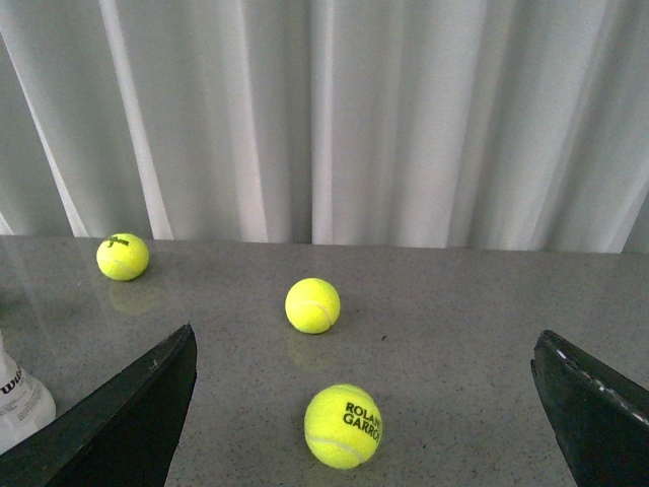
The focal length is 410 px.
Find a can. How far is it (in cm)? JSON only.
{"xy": [14, 398], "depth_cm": 35.1}
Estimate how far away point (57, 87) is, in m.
0.584
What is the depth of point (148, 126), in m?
0.593
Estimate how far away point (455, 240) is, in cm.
73.0
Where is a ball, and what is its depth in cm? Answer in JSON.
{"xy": [343, 425], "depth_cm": 32.4}
